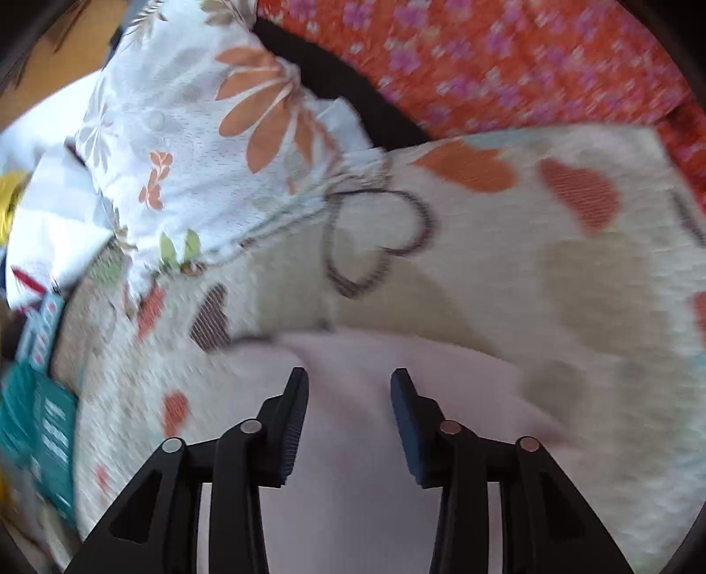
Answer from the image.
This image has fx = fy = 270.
Prompt: Is the surface at (351, 114) or the surface at (557, 174) the nearer one?
Response: The surface at (557, 174)

Prompt: The surface at (490, 262) nearer to the lens than the surface at (464, 194)? Answer yes or no.
Response: Yes

Prompt: So how far is the surface at (464, 194) from the surface at (483, 249)?
Response: 6.0 cm

Prompt: Next: the surface at (483, 249) or the surface at (500, 344), which is closer to the camera?
Response: The surface at (500, 344)

Prompt: What's the depth of the surface at (417, 211) in this frame?
Response: 21.3 cm

Prompt: How far would I have to move to get from the surface at (490, 262) to the surface at (557, 174) in a straight line?
Response: 13.1 cm

